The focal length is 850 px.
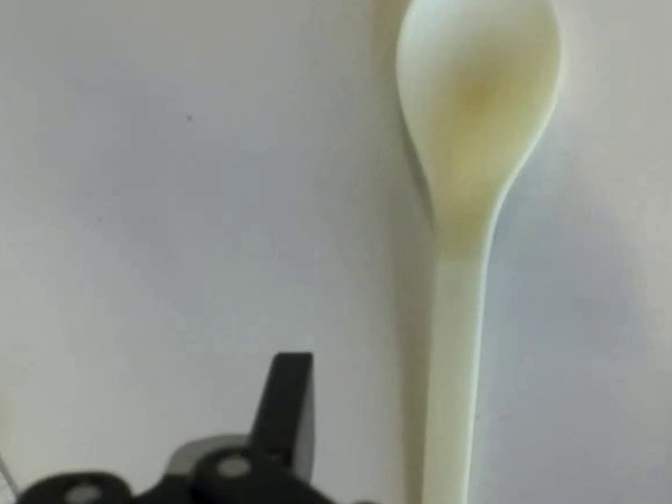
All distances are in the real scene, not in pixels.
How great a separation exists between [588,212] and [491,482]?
6.9 cm

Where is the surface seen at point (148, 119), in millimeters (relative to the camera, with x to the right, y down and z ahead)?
(-47, -33, 216)

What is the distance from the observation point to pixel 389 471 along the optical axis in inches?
8.17

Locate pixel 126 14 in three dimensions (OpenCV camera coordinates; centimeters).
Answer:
(-5.2, -5.9, 21.5)

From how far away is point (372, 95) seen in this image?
0.659 ft

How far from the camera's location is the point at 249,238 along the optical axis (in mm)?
212

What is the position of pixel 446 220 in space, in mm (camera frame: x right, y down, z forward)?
(25, -7, 191)

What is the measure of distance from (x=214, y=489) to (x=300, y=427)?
0.98 inches

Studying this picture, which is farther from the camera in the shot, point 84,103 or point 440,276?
point 84,103

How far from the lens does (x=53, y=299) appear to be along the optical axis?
8.97 inches

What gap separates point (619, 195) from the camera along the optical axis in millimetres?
188

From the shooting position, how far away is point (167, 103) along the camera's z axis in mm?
214

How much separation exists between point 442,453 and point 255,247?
6.8 centimetres

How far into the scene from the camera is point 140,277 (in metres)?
0.221

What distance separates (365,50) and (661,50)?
0.216 feet

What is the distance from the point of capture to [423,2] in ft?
0.618

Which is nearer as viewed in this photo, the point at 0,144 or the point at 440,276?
the point at 440,276

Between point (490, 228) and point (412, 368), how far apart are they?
0.130 ft

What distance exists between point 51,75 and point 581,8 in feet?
0.432

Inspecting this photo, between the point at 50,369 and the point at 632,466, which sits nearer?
the point at 632,466

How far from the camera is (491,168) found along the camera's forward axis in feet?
0.621
